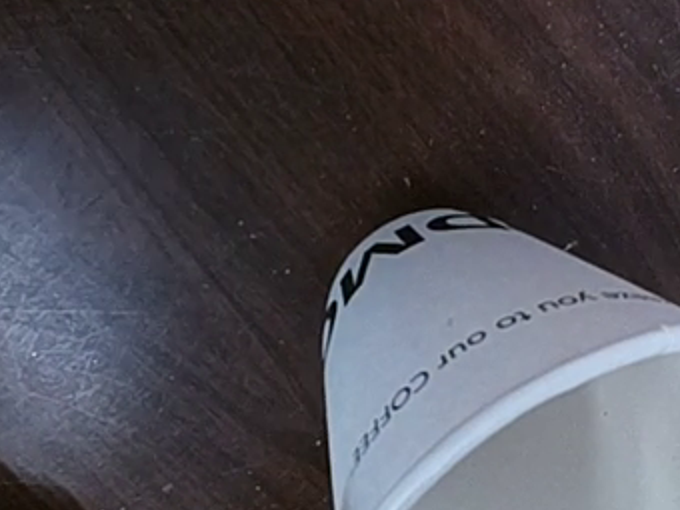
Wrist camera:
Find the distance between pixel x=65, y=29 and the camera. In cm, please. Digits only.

18.1

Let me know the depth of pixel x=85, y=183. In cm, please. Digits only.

19.5

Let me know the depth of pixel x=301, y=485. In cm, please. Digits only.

23.1

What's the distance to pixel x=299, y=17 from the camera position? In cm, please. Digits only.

18.7

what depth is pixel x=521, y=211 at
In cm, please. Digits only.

21.0

